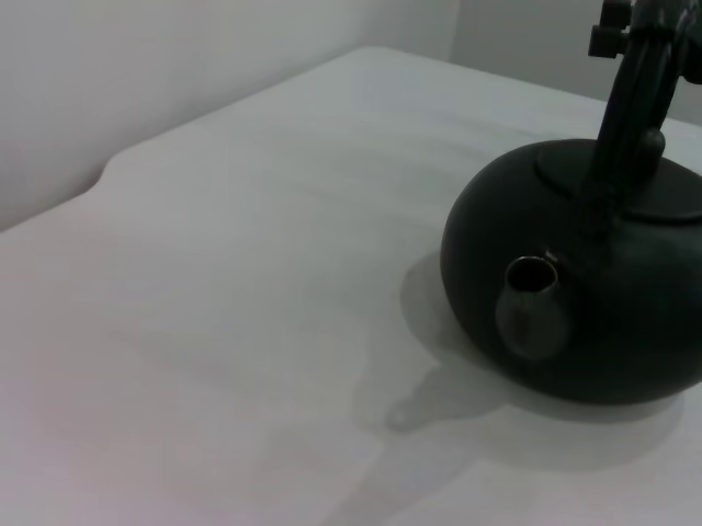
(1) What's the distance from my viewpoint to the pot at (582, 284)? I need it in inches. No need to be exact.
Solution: approximately 10 in
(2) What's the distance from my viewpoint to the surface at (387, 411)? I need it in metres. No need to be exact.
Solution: approximately 0.28 m
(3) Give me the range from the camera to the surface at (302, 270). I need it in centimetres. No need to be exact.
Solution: approximately 36 cm
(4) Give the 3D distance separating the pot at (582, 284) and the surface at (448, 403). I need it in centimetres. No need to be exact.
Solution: approximately 8 cm
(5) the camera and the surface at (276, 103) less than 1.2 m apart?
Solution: yes
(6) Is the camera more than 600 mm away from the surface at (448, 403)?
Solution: no
